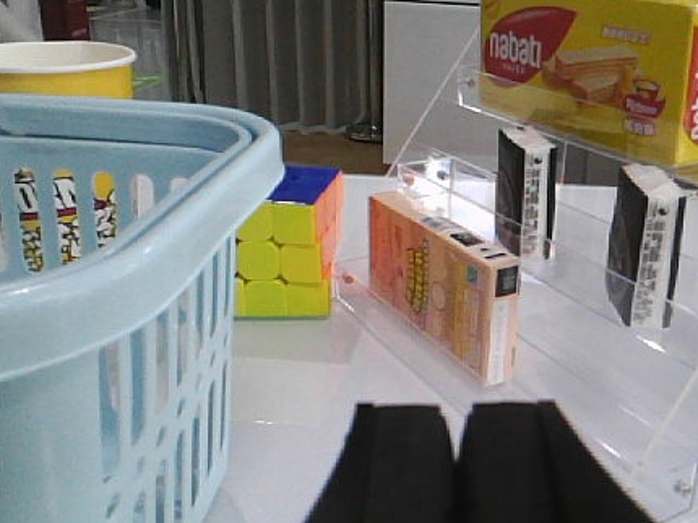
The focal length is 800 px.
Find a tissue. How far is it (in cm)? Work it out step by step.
Position in the image: (645, 246)
Endpoints: (635, 324), (653, 168)
Apparent size = √((653 - 635)² + (324 - 168)²) = 157 px
True size ≈ 8.3 cm
Depth = focal length × true size / apparent size = 800 × 8.3 / 157 = 42.3 cm
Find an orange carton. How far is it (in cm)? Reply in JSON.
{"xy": [443, 286], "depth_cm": 51.4}
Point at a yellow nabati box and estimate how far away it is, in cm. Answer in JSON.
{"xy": [601, 46], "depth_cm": 48.1}
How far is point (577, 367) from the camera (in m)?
0.534
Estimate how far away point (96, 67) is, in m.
0.534
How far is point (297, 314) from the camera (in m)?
0.580
